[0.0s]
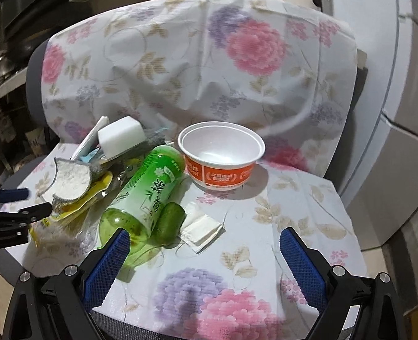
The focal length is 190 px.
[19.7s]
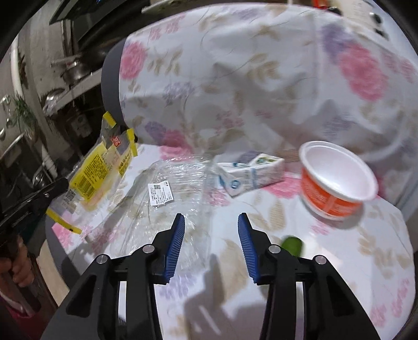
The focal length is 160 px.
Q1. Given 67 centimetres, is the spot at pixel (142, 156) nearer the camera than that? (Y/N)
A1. Y

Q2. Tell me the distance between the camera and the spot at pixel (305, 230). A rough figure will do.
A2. Somewhere near 20 centimetres.

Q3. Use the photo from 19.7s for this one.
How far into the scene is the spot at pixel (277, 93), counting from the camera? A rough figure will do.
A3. Looks like 22 centimetres.

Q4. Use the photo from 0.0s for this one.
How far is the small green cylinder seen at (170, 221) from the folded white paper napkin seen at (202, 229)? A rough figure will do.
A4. I get 5 centimetres.

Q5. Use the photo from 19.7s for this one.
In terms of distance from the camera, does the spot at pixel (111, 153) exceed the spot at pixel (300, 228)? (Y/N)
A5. Y

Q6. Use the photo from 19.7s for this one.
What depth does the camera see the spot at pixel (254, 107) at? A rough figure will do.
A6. I'd say 26 centimetres.

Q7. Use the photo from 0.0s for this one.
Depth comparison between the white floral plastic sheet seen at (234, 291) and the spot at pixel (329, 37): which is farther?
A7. That would be the spot at pixel (329, 37).

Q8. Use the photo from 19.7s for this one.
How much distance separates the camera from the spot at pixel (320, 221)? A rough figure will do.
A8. Depth: 20 centimetres.

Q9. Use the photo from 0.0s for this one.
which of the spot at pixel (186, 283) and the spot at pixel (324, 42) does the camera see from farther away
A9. The spot at pixel (324, 42).

